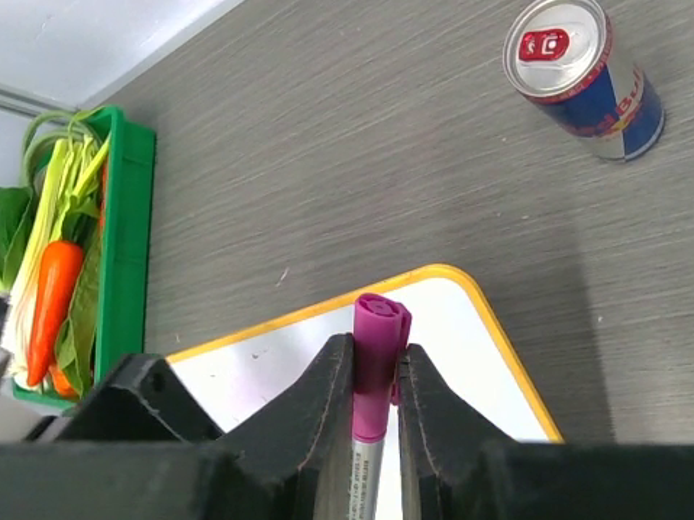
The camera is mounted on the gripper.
The distance from the camera to the surface at (391, 39) is 20 in.
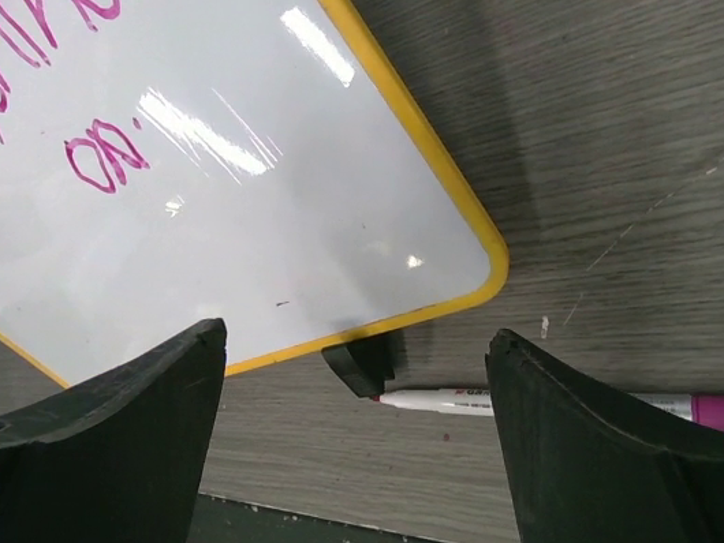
The distance from the camera to the surface at (611, 405) is 3 in.
